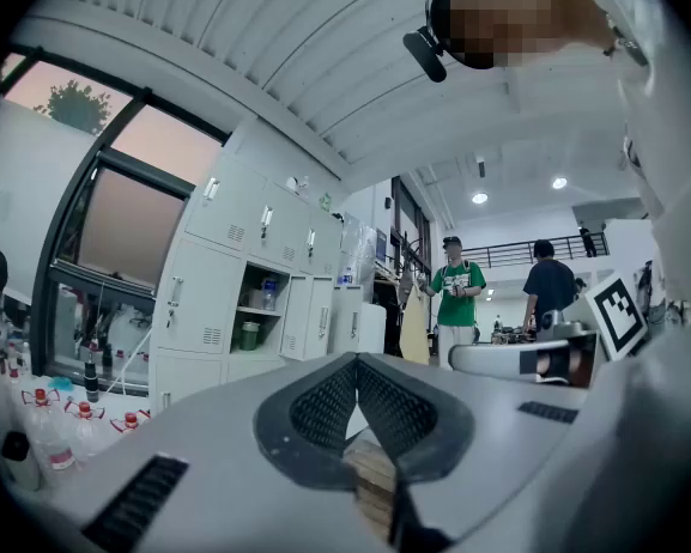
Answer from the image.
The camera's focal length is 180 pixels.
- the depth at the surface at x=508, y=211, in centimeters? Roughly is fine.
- 472 cm
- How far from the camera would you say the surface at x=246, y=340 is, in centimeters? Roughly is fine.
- 80 cm
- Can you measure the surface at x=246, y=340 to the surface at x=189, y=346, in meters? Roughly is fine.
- 0.28 m
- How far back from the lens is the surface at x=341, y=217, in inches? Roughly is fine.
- 49 in
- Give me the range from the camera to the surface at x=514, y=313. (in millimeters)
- 4206 mm
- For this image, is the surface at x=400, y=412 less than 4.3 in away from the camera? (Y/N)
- Y
